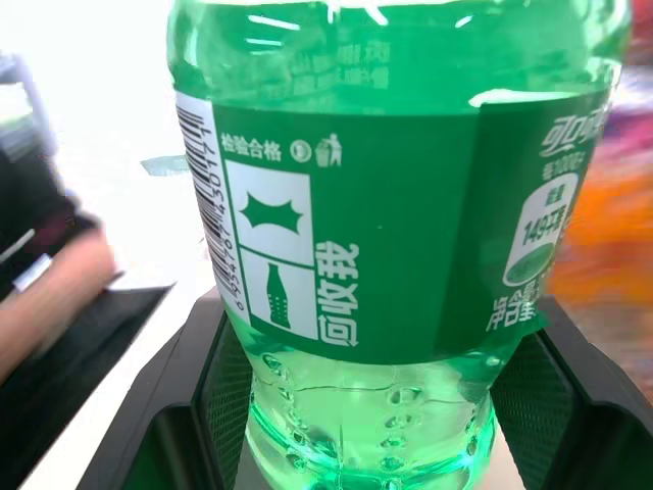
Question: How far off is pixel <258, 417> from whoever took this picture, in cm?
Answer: 8.0

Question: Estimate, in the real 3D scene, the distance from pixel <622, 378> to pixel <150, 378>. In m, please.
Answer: 0.072

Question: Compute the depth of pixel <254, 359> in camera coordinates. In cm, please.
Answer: 6.9

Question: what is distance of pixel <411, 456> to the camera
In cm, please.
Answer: 7.5

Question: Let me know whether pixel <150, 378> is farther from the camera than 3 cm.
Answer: yes

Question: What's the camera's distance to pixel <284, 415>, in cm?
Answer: 7.4

